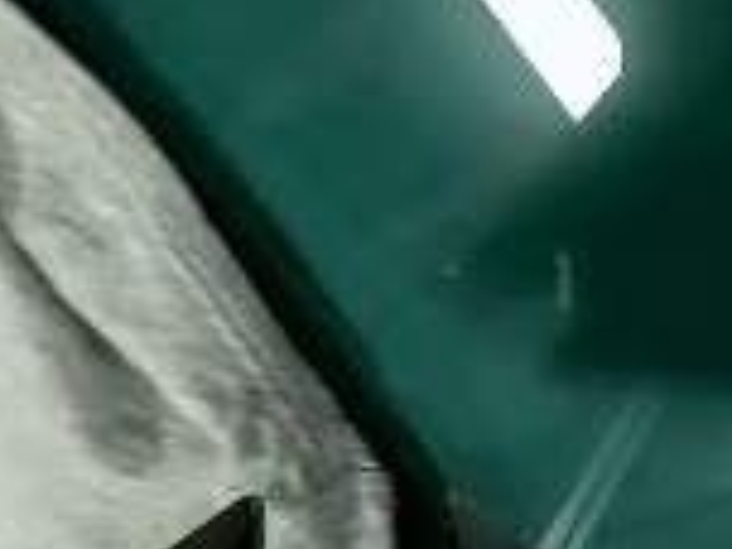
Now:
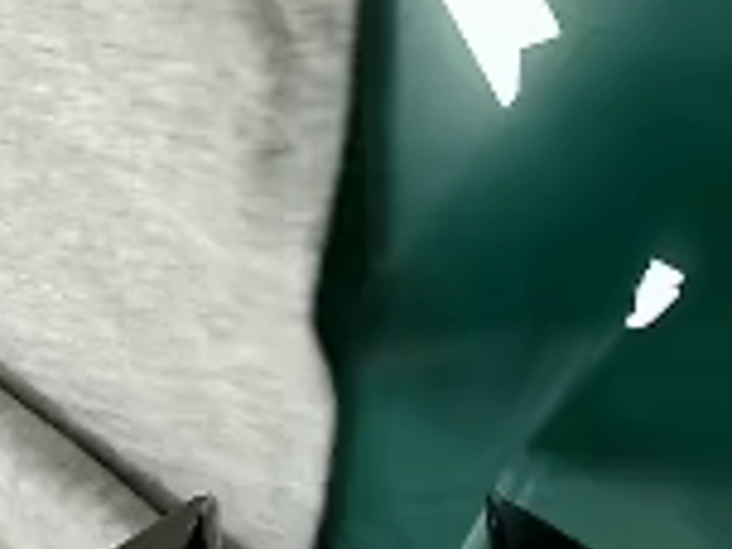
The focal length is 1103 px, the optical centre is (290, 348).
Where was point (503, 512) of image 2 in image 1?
on the gripper
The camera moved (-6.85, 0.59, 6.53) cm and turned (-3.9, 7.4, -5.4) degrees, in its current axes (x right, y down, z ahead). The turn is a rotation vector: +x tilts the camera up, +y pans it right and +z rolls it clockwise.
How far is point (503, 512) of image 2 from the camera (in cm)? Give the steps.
In image 1: it moves with the camera, so can't triangulate
Estimated depth: about 15.7 cm
